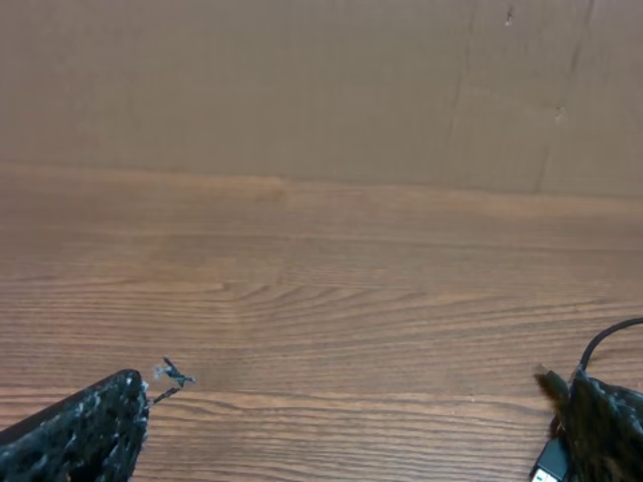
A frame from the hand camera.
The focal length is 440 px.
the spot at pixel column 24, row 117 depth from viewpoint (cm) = 60.3
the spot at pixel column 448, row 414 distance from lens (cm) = 28.6
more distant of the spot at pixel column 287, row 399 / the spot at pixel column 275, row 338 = spot at pixel column 275, row 338
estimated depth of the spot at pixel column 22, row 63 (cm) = 57.2
